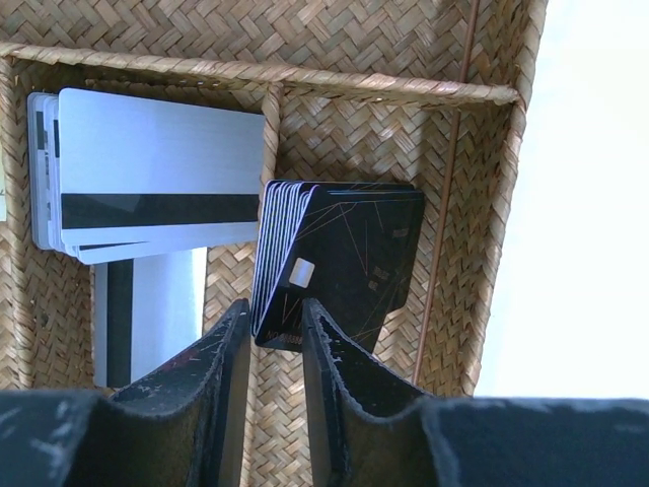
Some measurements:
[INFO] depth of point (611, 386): 25.0 centimetres
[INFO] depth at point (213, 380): 7.9 centimetres
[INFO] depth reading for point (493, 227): 15.9 centimetres
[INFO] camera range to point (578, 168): 22.1 centimetres
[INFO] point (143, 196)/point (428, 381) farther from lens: point (428, 381)
